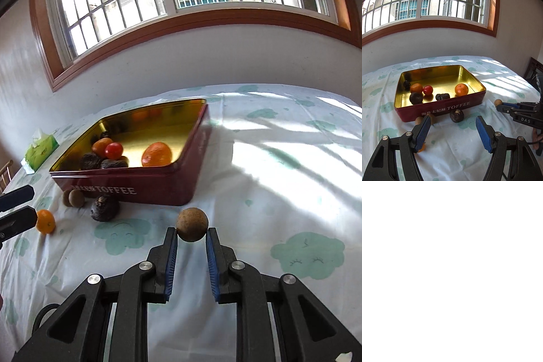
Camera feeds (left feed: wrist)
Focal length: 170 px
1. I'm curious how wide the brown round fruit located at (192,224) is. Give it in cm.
2.2 cm.
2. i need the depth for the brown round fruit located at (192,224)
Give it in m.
0.114 m.
